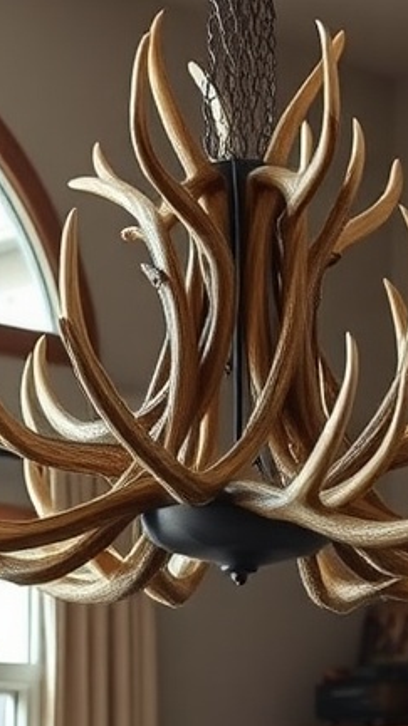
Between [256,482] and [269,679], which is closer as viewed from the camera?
[256,482]

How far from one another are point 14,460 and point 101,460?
14.3 ft

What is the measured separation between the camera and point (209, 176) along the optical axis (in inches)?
163

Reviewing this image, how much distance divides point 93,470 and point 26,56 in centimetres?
484

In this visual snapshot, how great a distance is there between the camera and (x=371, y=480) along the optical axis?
12.1 feet

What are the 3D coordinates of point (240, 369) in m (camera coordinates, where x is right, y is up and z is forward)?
(0.07, -0.01, 4.14)

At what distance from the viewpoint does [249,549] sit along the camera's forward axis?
3.92 meters

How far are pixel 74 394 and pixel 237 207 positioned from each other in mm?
4685

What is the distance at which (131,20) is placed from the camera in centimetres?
917

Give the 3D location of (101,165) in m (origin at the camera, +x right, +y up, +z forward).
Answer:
(-0.20, 0.39, 4.57)

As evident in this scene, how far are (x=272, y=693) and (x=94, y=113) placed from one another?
247 cm

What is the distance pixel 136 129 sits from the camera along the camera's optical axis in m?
3.92

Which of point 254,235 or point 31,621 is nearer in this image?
point 254,235

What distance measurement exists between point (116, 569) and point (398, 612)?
206 inches

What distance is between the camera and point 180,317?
3.89 meters

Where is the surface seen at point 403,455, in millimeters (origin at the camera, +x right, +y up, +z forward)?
(368, -169, 4194)

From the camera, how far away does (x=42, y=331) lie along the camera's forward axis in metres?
8.64

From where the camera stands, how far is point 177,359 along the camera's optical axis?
389cm

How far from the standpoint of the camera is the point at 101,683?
8407 mm

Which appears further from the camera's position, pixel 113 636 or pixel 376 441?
pixel 113 636

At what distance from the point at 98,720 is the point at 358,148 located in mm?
4377
